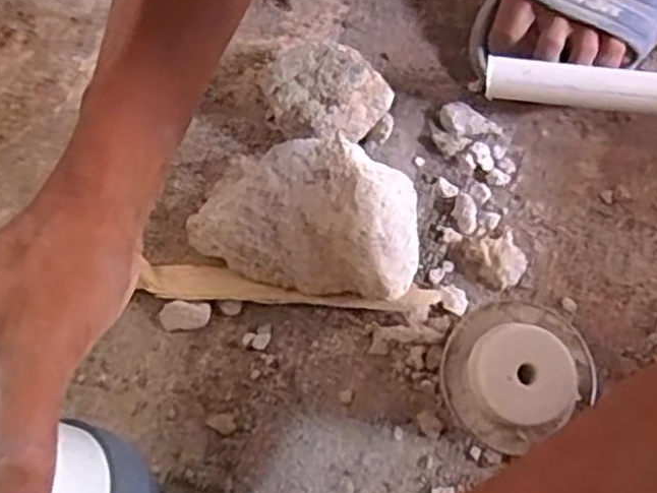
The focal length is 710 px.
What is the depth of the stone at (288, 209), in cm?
41.8
